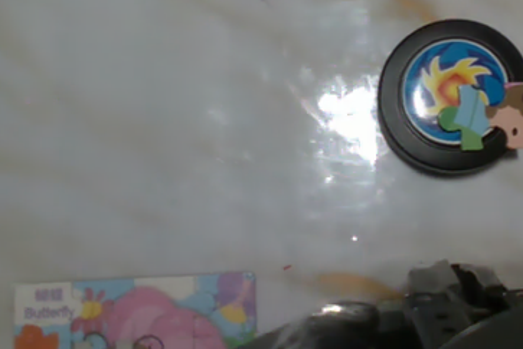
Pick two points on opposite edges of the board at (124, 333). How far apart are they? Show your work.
Physical size ≈ 12.0 cm
Edge pixels: (15, 337), (255, 329)
Size in pixels = √((255 − 15)² + (337 − 329)²) = 240 px
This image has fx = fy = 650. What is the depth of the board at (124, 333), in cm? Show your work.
Depth = focal length × physical size ÷ size in pixels = 650 × 12.0 ÷ 240 = 32.5 cm
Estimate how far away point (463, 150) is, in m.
0.303
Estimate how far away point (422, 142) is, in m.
0.308
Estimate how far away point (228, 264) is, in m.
0.330
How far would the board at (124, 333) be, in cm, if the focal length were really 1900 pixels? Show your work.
Depth = focal length × physical size ÷ size in pixels = 1900 × 12.0 ÷ 240 = 95.0 cm
